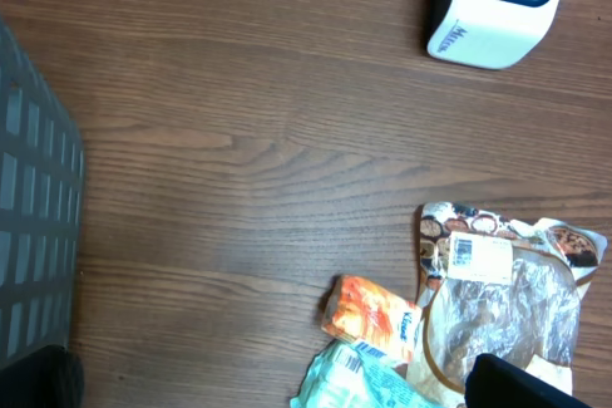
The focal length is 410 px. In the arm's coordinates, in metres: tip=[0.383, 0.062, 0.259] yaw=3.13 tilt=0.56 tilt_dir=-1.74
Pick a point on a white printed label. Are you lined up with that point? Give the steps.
White printed label: pixel (479, 263)
Where the gripper would land: (240, 294)
Offset right in the picture ~ 0.200 m
Offset up in the picture ~ 0.028 m
Picture right, in the arm's axes = (cos(yaw), sin(yaw)) = (cos(3.13), sin(3.13)) = (-1.000, 0.012)
Picture up, in the arm's axes = (-sin(yaw), cos(yaw)) = (-0.012, -1.000)
Move = offset right * picture right + offset up * picture up = 0.200 * (-1.000, 0.012) + 0.028 * (-0.012, -1.000) = (-0.200, -0.026) m
Goal = tip + move = (0.383, 0.062) + (-0.200, -0.026) = (0.183, 0.036) m
Distance to move = sqrt((-0.200)**2 + (-0.026)**2) = 0.202 m
Lined up (within 0.02 m)? 0.202 >= 0.02, so no
